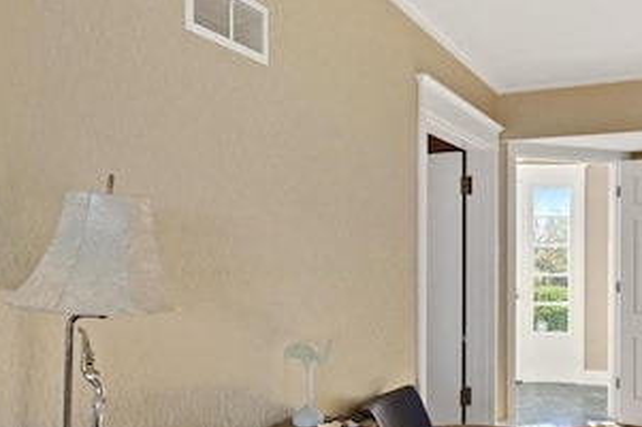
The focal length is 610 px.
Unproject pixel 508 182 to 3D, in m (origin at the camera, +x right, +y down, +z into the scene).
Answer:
(1.33, -0.21, 4.09)

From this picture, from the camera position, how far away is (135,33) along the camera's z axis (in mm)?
1515

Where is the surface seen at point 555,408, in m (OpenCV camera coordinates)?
(1.95, 1.62, 4.68)

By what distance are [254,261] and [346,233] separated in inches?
21.7

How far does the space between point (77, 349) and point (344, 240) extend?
1131 millimetres

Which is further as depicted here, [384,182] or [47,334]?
[384,182]

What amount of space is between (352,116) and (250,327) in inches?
37.7

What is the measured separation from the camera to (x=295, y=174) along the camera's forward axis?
6.65ft

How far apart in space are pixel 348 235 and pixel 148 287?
1.25 meters

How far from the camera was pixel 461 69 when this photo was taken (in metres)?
3.51

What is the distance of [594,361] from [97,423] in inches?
210

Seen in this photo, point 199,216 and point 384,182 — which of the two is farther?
point 384,182

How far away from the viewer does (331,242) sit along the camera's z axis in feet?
7.25

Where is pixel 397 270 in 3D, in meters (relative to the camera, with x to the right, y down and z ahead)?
(0.36, 0.25, 2.66)

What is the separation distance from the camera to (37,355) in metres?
1.28

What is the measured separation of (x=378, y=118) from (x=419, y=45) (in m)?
0.62

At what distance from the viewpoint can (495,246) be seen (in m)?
3.90

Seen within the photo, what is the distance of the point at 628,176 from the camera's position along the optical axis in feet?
14.0

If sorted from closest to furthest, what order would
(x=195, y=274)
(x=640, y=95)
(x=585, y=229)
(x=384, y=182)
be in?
1. (x=195, y=274)
2. (x=384, y=182)
3. (x=640, y=95)
4. (x=585, y=229)

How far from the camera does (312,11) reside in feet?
7.06

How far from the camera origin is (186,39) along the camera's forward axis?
5.41 feet

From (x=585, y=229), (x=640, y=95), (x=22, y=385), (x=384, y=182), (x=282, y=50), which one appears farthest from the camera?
(x=585, y=229)

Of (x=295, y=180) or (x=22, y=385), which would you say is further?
(x=295, y=180)
